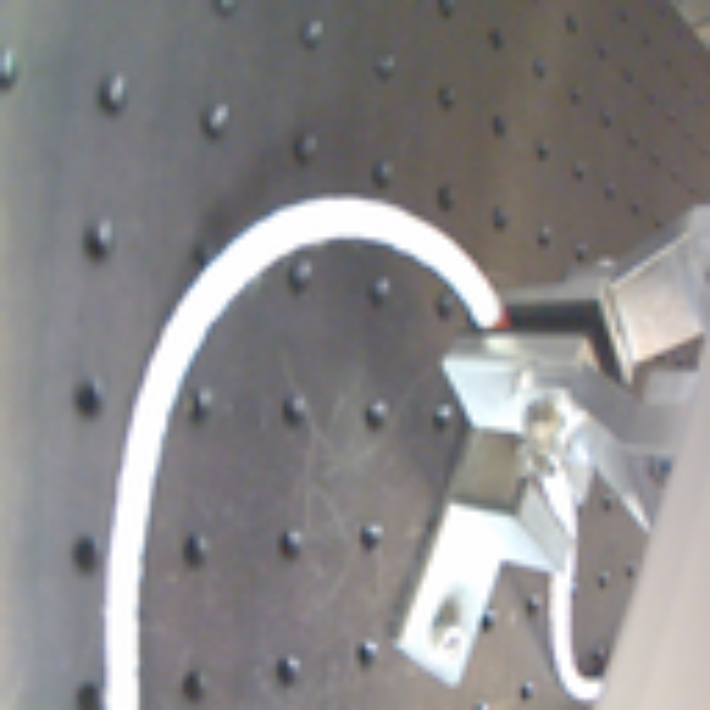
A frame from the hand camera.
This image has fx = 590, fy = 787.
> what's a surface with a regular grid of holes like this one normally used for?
bolting down equipment and fixtures
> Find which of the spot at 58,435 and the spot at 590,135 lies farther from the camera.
The spot at 590,135
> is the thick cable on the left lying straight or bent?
it's bent into a big arch.
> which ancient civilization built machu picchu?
the inca
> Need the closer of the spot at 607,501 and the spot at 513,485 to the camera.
The spot at 513,485
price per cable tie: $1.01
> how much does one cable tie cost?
one cable tie costs $1.01.
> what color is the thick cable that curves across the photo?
the cable is white.
